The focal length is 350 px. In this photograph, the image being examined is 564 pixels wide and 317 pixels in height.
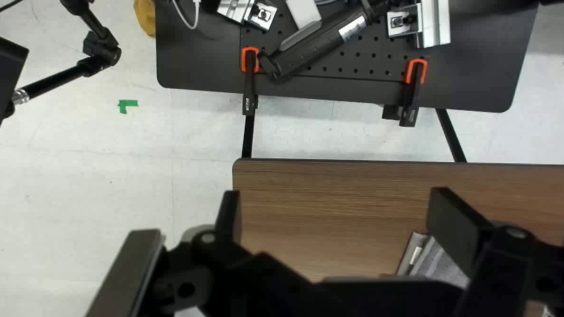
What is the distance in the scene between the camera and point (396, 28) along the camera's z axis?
1.828 ft

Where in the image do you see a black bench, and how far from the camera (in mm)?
(201, 58), 596 mm

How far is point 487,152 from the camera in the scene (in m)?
1.37

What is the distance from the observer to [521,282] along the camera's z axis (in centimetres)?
8.6

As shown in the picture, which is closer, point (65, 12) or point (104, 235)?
point (65, 12)

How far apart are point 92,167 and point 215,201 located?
20.54 inches

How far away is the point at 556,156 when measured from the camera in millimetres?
1373

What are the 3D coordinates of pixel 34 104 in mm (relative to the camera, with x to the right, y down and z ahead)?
(-963, -209, 1347)

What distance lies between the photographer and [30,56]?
1280 mm

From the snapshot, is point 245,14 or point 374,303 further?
point 245,14

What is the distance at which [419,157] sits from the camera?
1393mm

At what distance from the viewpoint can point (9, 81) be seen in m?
0.37

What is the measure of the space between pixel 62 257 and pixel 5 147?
53.2 cm

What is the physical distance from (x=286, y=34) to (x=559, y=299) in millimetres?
532

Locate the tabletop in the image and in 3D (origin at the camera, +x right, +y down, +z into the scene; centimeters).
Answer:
[325, 174], at (8.1, 3.1, 65.2)

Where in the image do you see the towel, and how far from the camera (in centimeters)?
[441,264], 68.4 centimeters

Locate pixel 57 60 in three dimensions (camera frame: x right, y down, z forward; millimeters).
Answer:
(-833, -364, 1287)

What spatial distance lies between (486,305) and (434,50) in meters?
0.59

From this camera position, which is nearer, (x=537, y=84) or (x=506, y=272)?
(x=506, y=272)

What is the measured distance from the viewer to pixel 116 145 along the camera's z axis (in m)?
1.40
